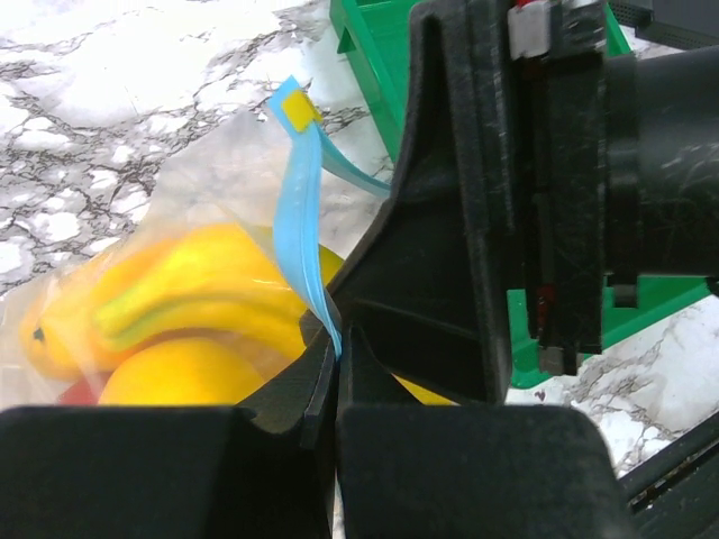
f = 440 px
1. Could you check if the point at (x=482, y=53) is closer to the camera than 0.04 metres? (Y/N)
N
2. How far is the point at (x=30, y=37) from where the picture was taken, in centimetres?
33.5 centimetres
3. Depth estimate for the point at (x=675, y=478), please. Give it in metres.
0.390 metres
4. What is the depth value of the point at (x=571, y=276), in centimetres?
10.2 centimetres
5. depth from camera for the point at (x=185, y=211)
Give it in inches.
13.1 inches
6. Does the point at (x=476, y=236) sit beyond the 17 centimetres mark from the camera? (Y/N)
N
